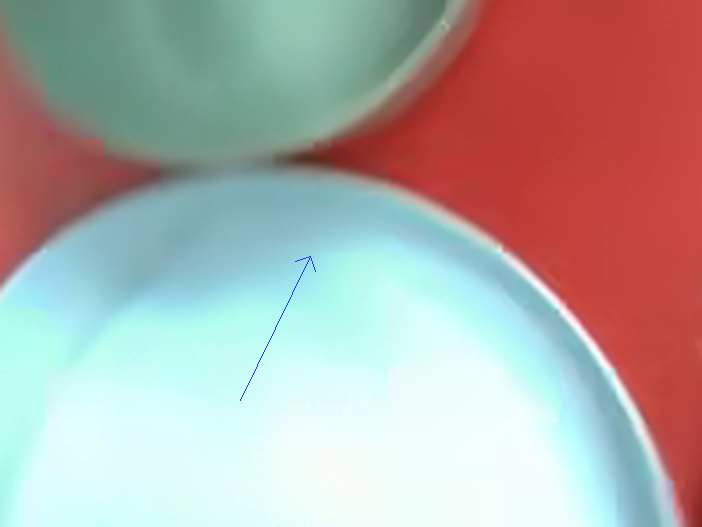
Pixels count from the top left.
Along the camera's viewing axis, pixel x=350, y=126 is 263 mm out.
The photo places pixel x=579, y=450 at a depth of 247 mm.
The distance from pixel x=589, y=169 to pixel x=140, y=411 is 121 mm.
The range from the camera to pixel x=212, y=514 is 276 mm.
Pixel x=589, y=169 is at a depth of 257 mm.
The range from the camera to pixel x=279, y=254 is 272 mm.
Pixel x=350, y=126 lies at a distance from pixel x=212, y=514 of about 96 mm.
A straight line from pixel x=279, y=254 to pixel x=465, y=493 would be 68 mm long.
